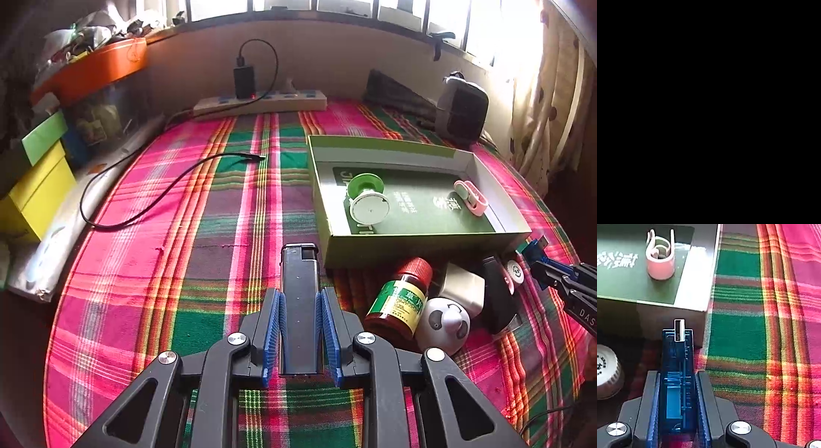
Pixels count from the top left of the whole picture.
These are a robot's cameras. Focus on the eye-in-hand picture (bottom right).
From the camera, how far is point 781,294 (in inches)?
7.47

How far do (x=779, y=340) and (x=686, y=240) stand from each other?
12.4cm

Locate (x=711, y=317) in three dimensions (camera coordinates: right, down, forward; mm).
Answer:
(2, -12, 173)

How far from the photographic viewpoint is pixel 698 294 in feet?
0.601

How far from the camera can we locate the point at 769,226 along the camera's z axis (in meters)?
0.249

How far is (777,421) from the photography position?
13.3cm

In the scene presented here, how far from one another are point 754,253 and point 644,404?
0.577 feet

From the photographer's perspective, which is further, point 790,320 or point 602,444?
point 790,320

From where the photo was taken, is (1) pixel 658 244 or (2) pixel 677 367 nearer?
(2) pixel 677 367

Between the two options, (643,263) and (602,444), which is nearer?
(602,444)

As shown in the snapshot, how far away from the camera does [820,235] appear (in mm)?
253

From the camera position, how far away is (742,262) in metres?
0.212

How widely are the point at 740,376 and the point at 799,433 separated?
4.9cm

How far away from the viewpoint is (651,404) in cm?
9.2

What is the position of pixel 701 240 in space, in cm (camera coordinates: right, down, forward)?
(-0.6, -8.6, 22.0)

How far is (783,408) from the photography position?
137 millimetres

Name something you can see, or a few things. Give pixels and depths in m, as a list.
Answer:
- open box (634,302): 0.131 m
